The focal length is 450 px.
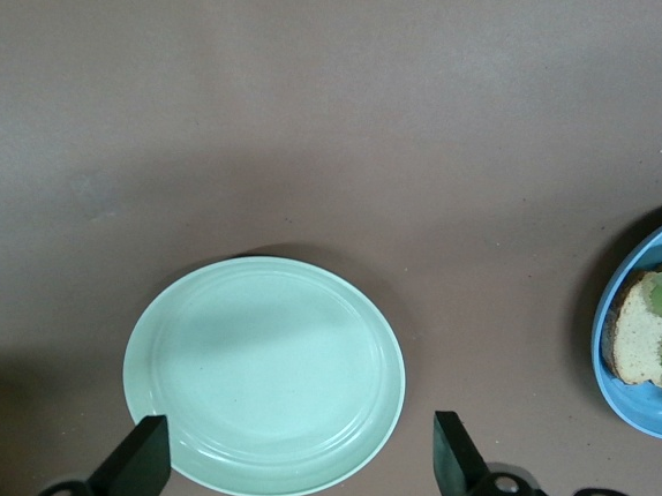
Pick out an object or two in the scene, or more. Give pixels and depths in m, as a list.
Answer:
- blue plate (647, 401): 0.352 m

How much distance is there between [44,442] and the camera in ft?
1.16

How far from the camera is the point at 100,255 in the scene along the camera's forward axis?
0.31m

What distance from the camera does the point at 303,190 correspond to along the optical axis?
30.3 centimetres

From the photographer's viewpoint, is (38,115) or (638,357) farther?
(638,357)

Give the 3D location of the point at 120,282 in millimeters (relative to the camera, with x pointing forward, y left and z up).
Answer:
(317, 150, -24)

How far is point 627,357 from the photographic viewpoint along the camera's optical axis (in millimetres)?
329

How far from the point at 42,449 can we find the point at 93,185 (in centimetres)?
22.5

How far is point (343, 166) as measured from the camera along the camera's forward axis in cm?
30.0

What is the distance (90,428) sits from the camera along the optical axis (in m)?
0.35

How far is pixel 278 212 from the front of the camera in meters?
0.31

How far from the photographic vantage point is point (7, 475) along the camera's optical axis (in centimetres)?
36.1

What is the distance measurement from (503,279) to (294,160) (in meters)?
0.17

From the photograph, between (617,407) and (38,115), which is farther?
(617,407)

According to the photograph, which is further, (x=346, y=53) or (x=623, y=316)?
(x=623, y=316)

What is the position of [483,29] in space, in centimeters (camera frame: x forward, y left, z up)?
(27.9, -9.6, 13.7)

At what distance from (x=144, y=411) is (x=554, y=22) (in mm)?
383

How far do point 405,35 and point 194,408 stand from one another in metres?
0.30
